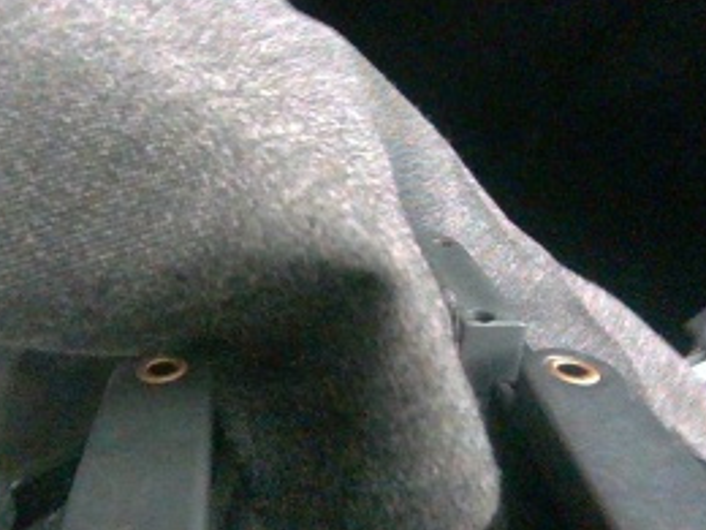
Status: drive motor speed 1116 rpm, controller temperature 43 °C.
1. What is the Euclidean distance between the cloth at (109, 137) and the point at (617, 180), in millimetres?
Approx. 1166 mm.
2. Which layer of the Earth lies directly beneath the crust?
The mantle
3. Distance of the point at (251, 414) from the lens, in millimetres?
Approx. 78 mm.
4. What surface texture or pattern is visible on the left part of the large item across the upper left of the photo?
Fine, parallel ribbed lines
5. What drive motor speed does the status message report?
The reported drive motor speed is 1116 rpm.
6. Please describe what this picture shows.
The picture shows a blurry close-up of draped grey fabric around dark gripper fingers fitted with brass-coloured rings, with a very dark area at the upper right.
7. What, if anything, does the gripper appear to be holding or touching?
Possibly the grey fabric; contact is unclear
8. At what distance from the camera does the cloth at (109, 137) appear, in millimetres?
Approx. 66 mm.
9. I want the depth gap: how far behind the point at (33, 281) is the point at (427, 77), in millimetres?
Approx. 978 mm.
